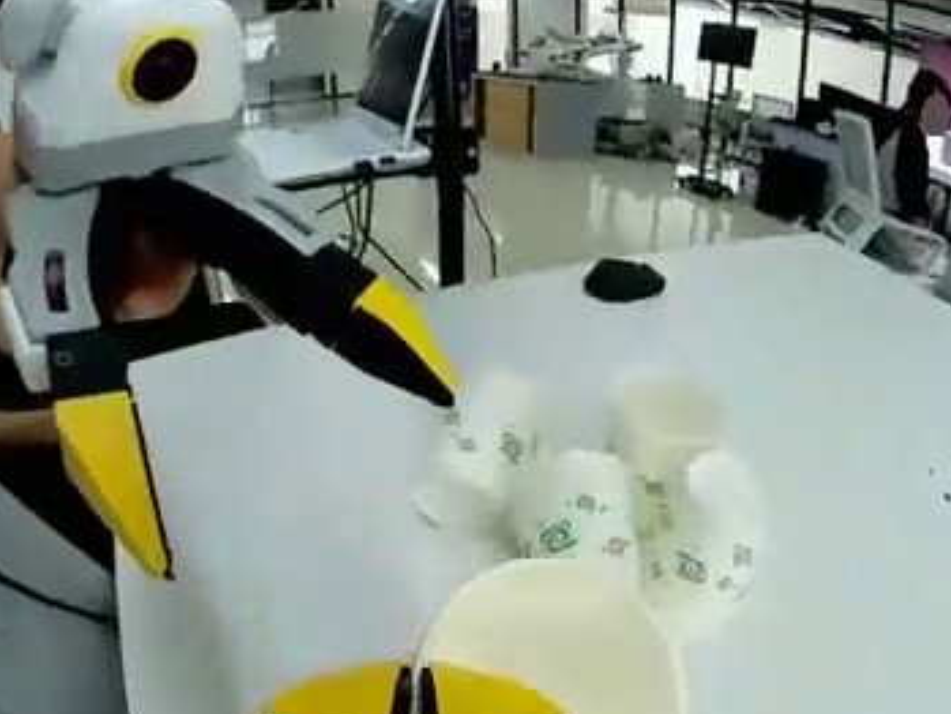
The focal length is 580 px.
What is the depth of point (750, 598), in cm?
28.3
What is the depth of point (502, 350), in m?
0.52
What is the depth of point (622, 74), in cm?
430.9
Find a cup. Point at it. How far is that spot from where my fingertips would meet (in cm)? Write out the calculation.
Where the fingertips would meet: pixel (455, 620), depth: about 12.8 cm
Cup: pixel (489, 448), depth: about 32.1 cm
Ahead = object depth - fingertip depth = 32.1 - 12.8 = 19.3 cm
Right of the fingertips: about 3.5 cm
Down from the fingertips: about -2.0 cm
Distance = sqrt(ahead^2 + right^2 + down^2) = sqrt(19.3^2 + 3.5^2 + (-2.0)^2) = 19.7 cm
